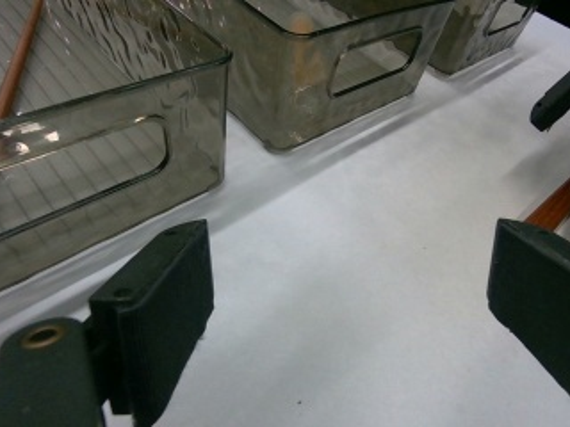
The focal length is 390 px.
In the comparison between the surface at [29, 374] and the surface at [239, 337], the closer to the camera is the surface at [29, 374].
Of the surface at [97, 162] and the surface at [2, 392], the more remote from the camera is the surface at [97, 162].
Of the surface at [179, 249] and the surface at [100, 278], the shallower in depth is the surface at [179, 249].
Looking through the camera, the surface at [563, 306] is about seven centimetres away.
